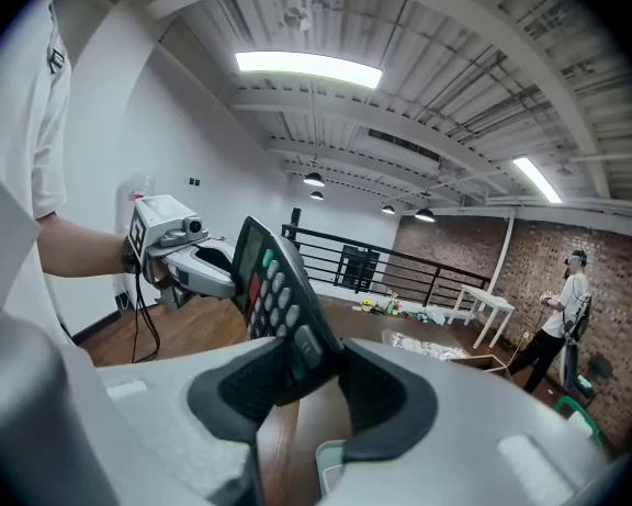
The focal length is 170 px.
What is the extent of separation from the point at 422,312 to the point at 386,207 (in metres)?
4.226

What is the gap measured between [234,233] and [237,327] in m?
2.484

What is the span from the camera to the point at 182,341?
3.370 feet

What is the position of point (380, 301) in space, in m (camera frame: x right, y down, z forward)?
(1.040, 0.775, 2.525)

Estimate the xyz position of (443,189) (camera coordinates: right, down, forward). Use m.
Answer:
(3.368, -1.699, 3.635)

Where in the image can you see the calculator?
(278, 295)

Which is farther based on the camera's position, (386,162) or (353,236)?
(353,236)

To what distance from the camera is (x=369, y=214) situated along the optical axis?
583.4 centimetres

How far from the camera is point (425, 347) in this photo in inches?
17.62

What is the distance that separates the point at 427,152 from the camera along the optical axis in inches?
88.95

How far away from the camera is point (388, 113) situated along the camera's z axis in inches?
71.88

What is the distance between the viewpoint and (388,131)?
193.8cm

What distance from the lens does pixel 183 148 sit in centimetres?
151.4

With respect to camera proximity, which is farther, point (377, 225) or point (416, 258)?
point (377, 225)

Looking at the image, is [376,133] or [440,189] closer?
[376,133]

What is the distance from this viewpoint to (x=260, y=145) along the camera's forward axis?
332.4 centimetres

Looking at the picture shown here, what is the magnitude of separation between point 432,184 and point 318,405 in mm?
5000

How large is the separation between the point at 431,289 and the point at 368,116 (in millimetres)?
2794
